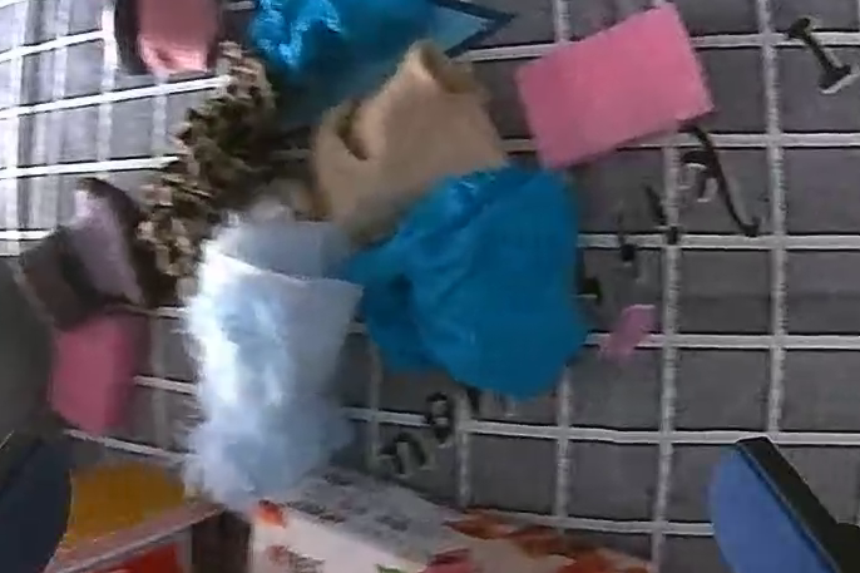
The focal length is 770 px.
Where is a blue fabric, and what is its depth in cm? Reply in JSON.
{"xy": [471, 286], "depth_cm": 25.9}
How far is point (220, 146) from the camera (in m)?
0.30
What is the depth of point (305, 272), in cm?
26.6
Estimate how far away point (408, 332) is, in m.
0.28
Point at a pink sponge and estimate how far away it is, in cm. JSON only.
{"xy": [631, 82], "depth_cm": 27.2}
